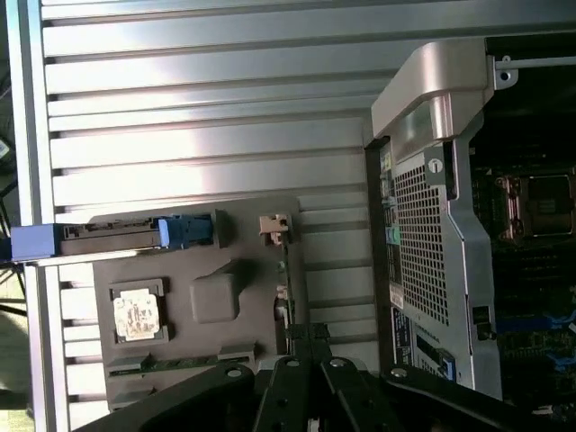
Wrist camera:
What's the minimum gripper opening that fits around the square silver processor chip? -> 4.5 centimetres
